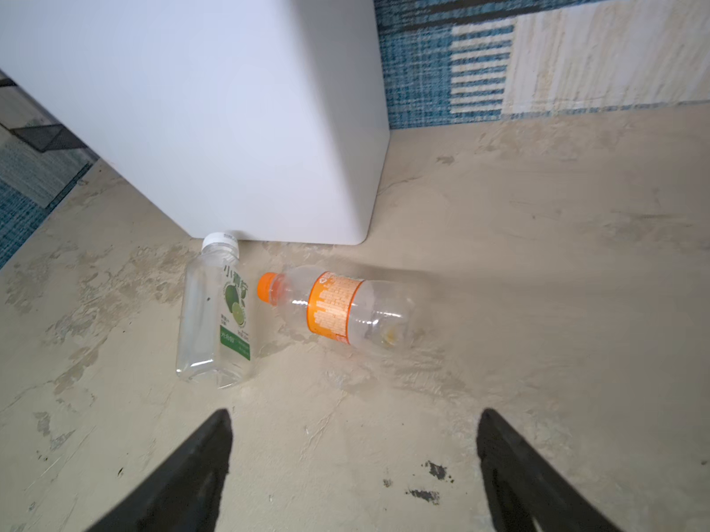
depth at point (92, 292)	16.9 in
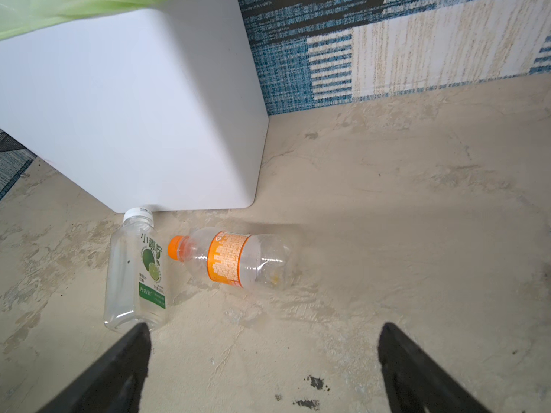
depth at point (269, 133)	17.9 in
